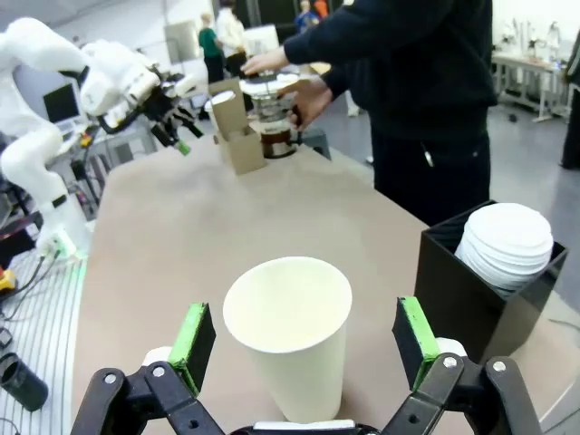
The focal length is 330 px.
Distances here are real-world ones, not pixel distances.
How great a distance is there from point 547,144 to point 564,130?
0.869m

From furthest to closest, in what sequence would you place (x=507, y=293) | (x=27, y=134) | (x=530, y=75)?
(x=530, y=75) → (x=27, y=134) → (x=507, y=293)

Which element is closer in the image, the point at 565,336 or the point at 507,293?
the point at 507,293

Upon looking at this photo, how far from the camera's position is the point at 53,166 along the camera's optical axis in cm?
202.5

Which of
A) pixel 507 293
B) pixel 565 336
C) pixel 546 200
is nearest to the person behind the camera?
pixel 507 293

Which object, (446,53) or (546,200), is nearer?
(446,53)

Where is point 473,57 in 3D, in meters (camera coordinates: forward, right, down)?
(0.501, 0.347, -0.317)

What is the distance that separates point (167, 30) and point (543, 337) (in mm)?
6618

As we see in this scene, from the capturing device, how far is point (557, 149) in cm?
260.5

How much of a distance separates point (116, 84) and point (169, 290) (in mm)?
499

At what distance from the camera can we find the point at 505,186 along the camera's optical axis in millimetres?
2194

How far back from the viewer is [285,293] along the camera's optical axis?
0.857 ft

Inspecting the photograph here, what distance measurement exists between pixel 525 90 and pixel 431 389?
566.6cm

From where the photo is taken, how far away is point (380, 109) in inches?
25.82

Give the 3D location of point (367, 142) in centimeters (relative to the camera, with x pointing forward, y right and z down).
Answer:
(329.6, 79.9, -85.2)

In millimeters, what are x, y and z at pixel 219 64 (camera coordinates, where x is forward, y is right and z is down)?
(4347, -1029, -2330)

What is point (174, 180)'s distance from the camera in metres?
0.846

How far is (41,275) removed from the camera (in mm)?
828

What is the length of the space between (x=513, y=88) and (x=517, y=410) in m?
5.884

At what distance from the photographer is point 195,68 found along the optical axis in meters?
5.663

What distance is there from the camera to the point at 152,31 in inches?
195.72

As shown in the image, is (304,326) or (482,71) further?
(482,71)

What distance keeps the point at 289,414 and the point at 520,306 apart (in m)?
0.226
